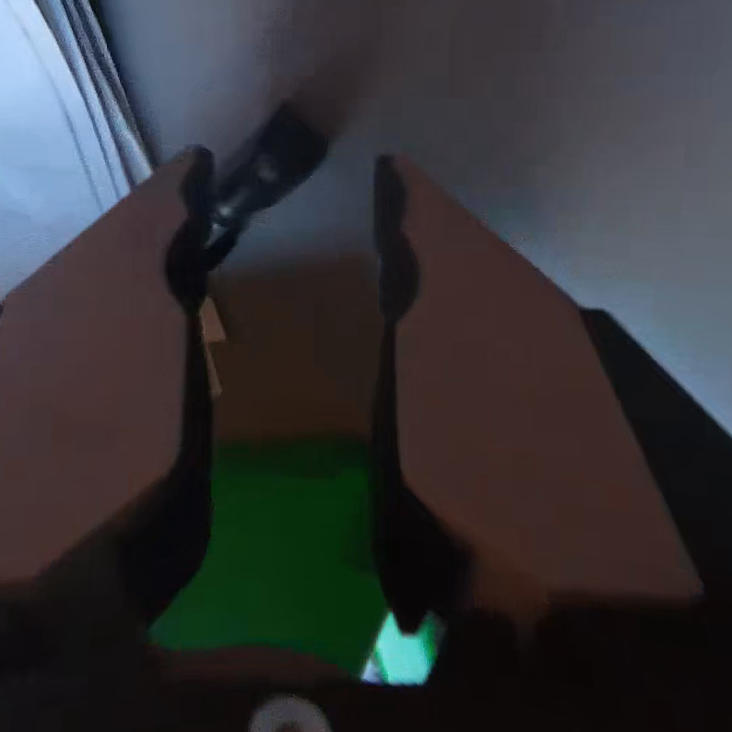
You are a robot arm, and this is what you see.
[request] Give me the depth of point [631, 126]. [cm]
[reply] That's 15.5 cm.
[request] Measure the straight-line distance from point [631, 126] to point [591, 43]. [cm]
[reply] 2.0 cm or so.
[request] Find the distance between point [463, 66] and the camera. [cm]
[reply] Estimated at 15.1 cm.
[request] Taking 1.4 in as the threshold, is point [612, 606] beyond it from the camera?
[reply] Yes.
